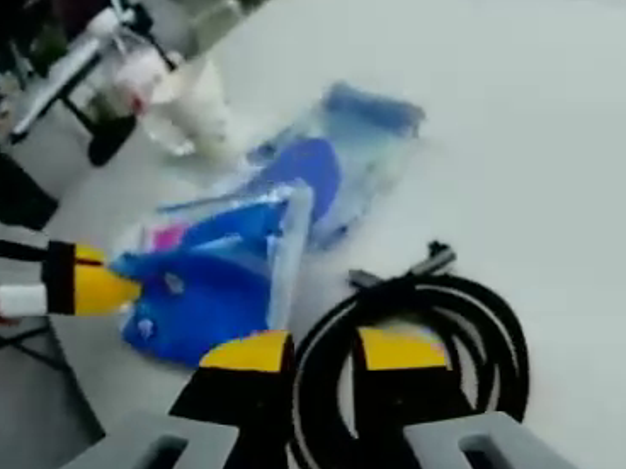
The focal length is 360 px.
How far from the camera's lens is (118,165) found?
0.444 meters

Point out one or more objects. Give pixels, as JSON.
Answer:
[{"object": "coiled black cable", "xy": [509, 364]}]

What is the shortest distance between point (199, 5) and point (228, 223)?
4.109 m

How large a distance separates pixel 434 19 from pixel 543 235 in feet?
0.958

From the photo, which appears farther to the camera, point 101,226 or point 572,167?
point 101,226

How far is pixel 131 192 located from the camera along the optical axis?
0.378 metres

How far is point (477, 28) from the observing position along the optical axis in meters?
0.294

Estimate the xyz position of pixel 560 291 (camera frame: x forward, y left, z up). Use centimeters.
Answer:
(14.6, -12.1, -3.3)

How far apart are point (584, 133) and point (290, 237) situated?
0.200 metres

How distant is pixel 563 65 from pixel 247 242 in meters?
0.278

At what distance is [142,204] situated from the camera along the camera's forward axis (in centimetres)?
35.2

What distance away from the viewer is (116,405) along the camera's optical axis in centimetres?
21.4

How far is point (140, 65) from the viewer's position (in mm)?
294

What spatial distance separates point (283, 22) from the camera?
51.3 cm

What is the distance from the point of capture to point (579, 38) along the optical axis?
0.738 feet

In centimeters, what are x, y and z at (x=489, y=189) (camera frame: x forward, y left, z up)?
(19.7, -10.5, 2.4)

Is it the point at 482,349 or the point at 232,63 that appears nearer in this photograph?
the point at 482,349

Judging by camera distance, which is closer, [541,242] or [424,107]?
[541,242]
